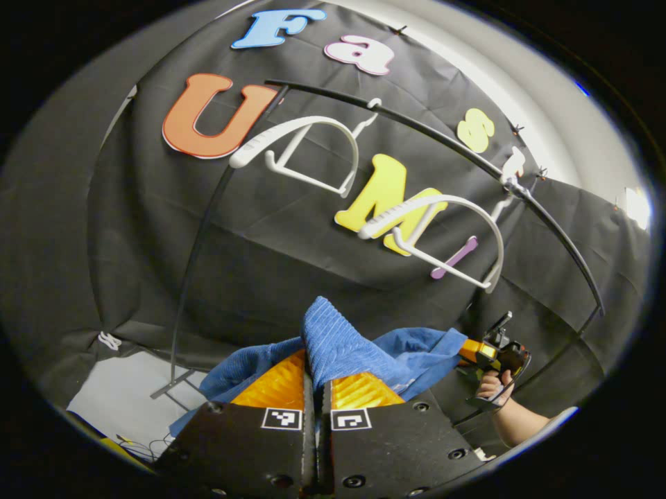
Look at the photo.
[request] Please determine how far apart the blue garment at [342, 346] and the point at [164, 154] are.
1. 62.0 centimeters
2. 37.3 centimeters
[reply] 1. 62.0 centimeters
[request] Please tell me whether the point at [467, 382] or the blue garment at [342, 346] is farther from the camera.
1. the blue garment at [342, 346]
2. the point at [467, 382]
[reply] 2. the point at [467, 382]
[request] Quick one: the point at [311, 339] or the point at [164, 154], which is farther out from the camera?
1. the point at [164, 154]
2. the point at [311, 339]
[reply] 1. the point at [164, 154]
